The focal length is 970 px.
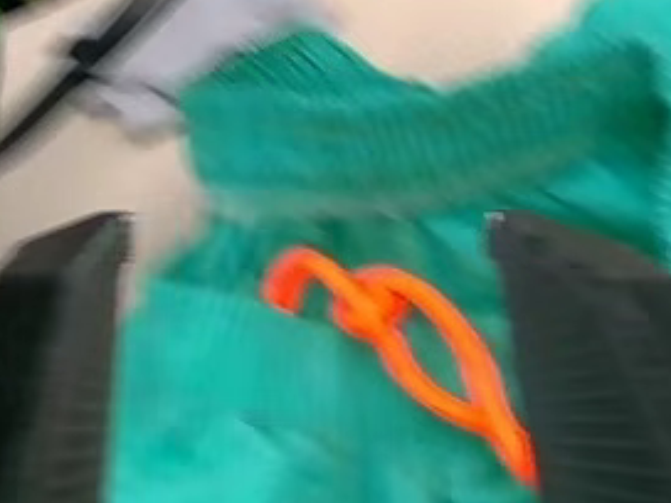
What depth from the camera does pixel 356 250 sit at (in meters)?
0.284

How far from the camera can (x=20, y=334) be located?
2.80 inches

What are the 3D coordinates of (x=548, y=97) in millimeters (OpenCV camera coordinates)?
(55, -41, 254)

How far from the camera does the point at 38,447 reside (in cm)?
6.4

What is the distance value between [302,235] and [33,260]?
0.214m

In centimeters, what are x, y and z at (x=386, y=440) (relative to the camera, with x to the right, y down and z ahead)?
(1.1, 4.4, 23.8)

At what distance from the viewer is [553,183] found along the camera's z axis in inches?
10.49

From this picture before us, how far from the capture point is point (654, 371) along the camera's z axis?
71 mm

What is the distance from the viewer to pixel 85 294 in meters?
0.080

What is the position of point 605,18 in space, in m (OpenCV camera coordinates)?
(0.074, -0.064, 0.265)

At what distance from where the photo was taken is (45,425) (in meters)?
0.066

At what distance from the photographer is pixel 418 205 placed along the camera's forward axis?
0.274m

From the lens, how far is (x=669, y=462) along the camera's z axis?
2.67 inches

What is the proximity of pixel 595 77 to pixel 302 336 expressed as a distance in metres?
0.103

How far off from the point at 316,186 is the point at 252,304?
3.9cm
